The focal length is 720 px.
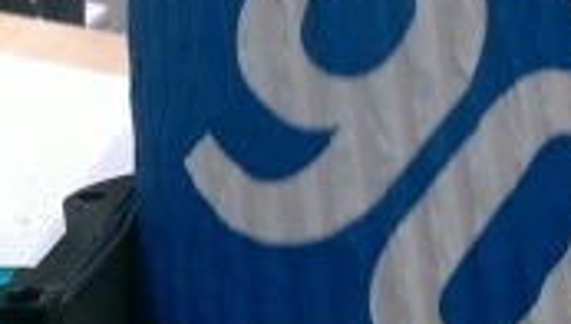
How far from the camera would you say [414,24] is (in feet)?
0.219

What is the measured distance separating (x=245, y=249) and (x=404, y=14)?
0.027m

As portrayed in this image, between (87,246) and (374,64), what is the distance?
37 mm

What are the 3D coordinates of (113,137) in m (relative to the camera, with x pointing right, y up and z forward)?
(-0.097, 0.013, 0.416)

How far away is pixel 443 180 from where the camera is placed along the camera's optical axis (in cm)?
6.7

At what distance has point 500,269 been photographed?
2.67 inches

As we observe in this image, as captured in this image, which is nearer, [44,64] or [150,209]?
[150,209]

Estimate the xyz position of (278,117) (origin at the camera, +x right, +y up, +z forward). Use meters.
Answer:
(-0.001, 0.004, 0.070)

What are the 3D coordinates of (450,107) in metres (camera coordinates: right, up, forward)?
(0.015, 0.005, 0.067)

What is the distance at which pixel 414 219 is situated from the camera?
0.068 metres

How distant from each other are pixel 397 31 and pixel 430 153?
1.2 centimetres

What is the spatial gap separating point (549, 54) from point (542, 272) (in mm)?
21

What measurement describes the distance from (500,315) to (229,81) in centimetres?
3.5

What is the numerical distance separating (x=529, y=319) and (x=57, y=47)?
503 mm

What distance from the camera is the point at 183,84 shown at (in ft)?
0.248

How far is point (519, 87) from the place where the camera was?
0.067 metres

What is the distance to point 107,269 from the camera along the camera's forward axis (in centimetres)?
7.8

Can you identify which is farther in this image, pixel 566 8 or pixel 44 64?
pixel 44 64

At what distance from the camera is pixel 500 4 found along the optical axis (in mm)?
67

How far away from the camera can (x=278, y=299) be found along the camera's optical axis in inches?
2.77
